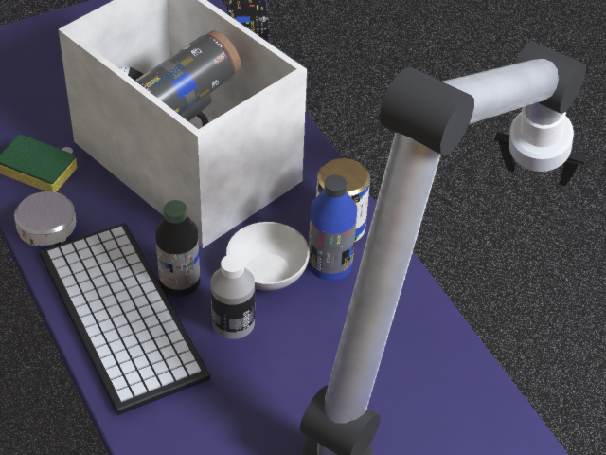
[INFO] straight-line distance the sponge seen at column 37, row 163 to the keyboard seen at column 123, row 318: 0.32 m
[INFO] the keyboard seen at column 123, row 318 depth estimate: 1.71 m
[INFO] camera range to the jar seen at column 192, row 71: 1.77 m
